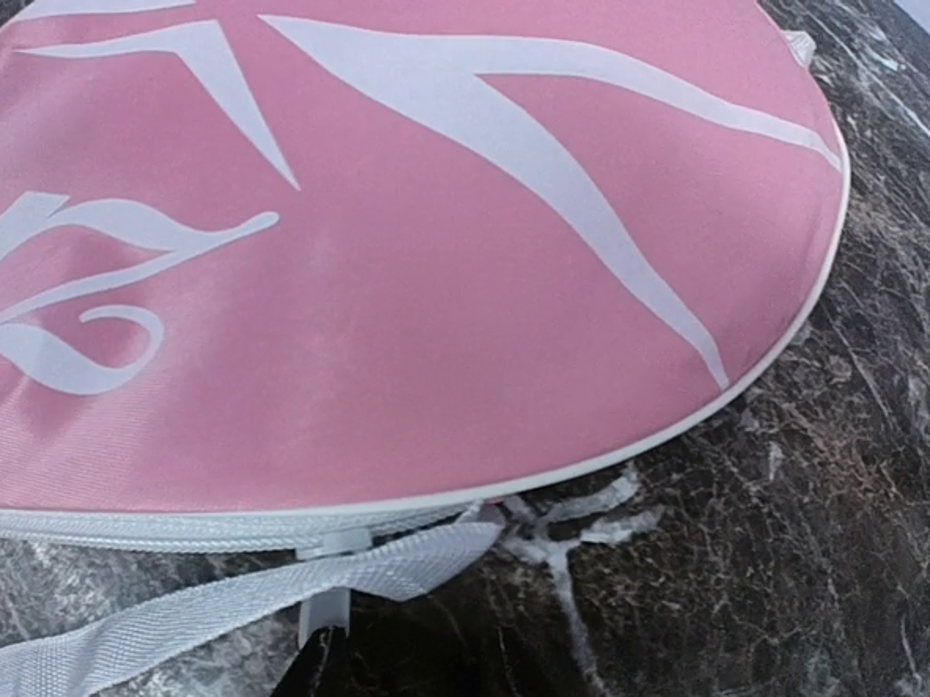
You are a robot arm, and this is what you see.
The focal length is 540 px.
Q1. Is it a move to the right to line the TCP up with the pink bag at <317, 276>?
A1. no

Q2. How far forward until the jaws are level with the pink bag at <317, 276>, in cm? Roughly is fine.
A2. 3 cm more.

